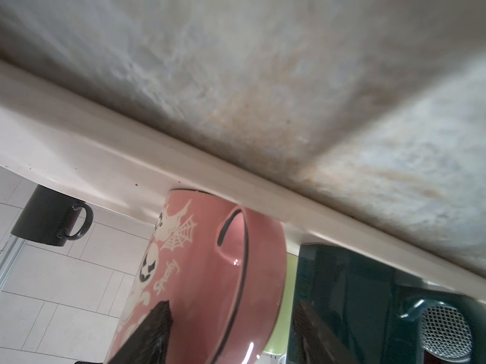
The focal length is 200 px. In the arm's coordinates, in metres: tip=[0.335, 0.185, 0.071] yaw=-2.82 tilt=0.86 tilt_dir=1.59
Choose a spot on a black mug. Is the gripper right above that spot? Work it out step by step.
Black mug: pixel (50, 214)
Spot straight below the gripper: (262, 199)
Gap right in the picture ≈ -0.340 m
Gap up in the picture ≈ -0.262 m
Picture right, in the arm's axes = (cos(yaw), sin(yaw)) = (cos(-2.82), sin(-2.82)) = (-0.949, -0.316)
Picture up, in the arm's axes = (-sin(yaw), cos(yaw)) = (0.316, -0.949)
Move = gap right × picture right + gap up × picture up = -0.340 × (-0.949, -0.316) + (-0.262) × (0.316, -0.949) = (0.240, 0.356) m
New position = tip + move = (0.335, 0.185) + (0.240, 0.356) = (0.575, 0.541) m
Length of the move = √(0.240² + 0.356²) = 0.429 m
Lined up (within 0.02 m)? 0.429 ≥ 0.02, so no
